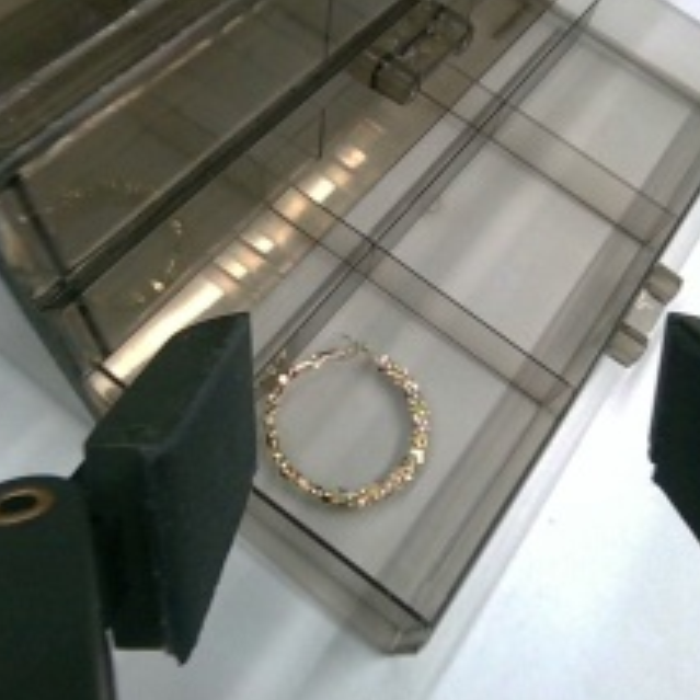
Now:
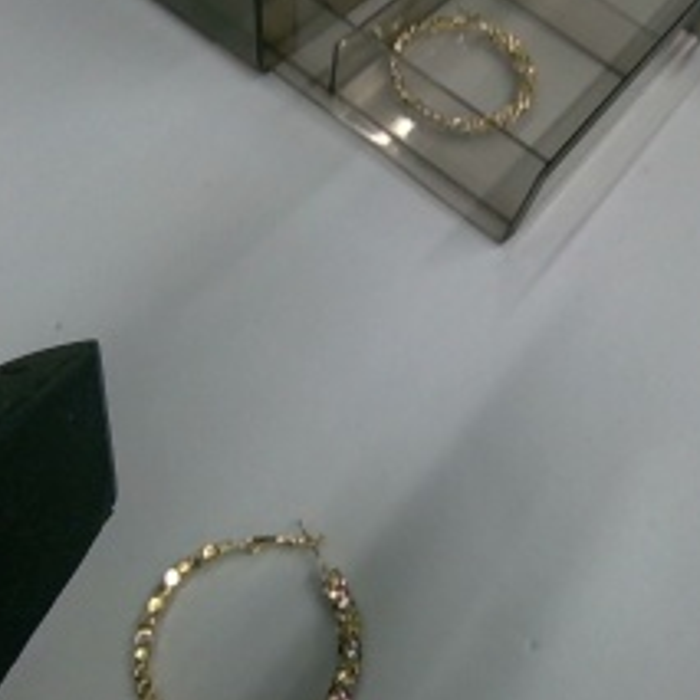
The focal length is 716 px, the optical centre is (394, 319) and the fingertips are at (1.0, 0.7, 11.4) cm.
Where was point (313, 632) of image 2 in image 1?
out of view
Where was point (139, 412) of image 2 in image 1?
out of view
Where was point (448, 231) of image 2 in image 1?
[329, 640]
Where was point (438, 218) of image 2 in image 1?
[319, 625]
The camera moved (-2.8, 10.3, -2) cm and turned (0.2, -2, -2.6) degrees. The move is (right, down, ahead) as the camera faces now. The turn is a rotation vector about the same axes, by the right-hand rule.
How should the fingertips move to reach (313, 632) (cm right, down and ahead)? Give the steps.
Same point in image 1: out of view, so can't triangulate
Depth by eye ≈ 14.7 cm
Right of the camera = (x - centre x) * depth / focal length = (313 - 394) * 14.7 / 716 = -1.7 cm
Down from the camera = (y - centre y) * depth / focal length = (632 - 319) * 14.7 / 716 = 6.4 cm
Offset = (right, down, depth) - fingertips = (-1.7, 6.4, 14.7) - (1.0, 0.7, 11.4) = (-2.7, 5.7, 3.3) cm
Is that point where the fingertips would close? no
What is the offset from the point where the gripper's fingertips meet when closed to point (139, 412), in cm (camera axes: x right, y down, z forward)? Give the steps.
Same point in image 1: out of view, so can't triangulate
Depth by eye ≈ 16.2 cm
Right of the camera = (x - centre x) * depth / focal length = (139 - 394) * 16.2 / 716 = -5.8 cm
Down from the camera = (y - centre y) * depth / focal length = (412 - 319) * 16.2 / 716 = 2.1 cm
Offset = (right, down, depth) - fingertips = (-5.8, 2.1, 16.2) - (1.0, 0.7, 11.4) = (-6.8, 1.4, 4.8) cm
Is that point where the fingertips would close? no
